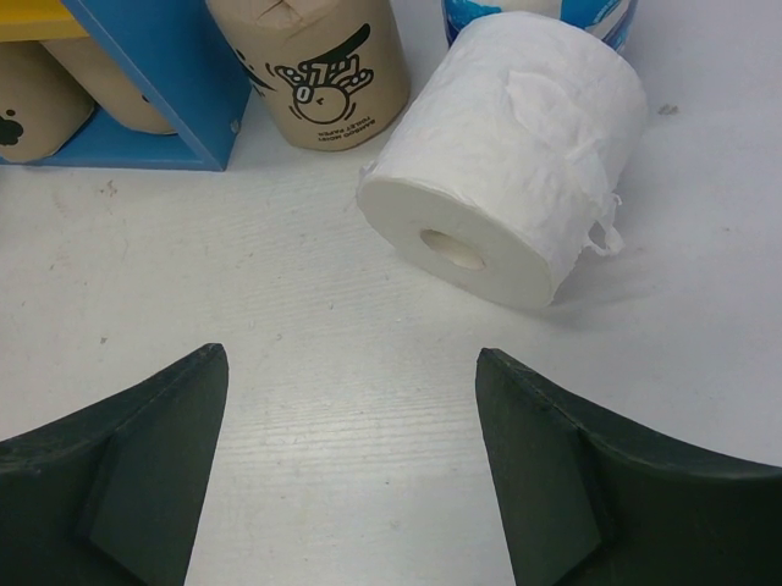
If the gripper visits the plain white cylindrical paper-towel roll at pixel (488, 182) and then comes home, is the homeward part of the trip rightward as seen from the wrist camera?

No

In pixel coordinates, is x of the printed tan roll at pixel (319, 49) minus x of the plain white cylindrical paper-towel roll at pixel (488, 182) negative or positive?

Negative

